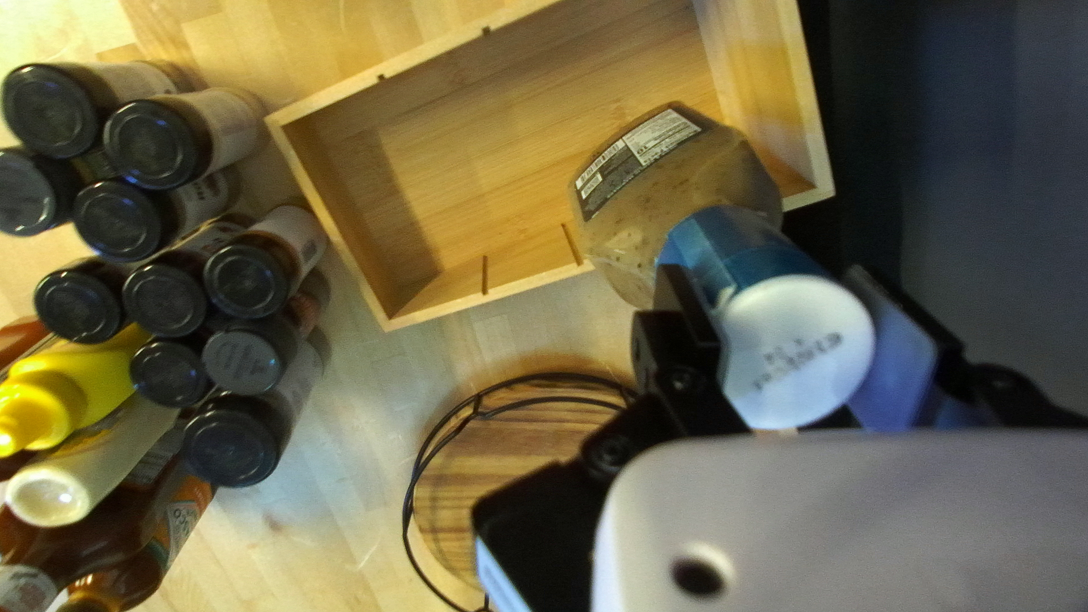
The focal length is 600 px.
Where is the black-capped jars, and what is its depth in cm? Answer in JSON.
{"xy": [245, 277], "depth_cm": 32.2}
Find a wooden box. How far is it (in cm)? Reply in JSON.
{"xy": [487, 159], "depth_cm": 40.5}
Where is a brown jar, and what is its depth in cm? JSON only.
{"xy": [680, 186], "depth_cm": 20.8}
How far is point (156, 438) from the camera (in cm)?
39.0
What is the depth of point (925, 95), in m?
0.482
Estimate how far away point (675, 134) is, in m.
0.245
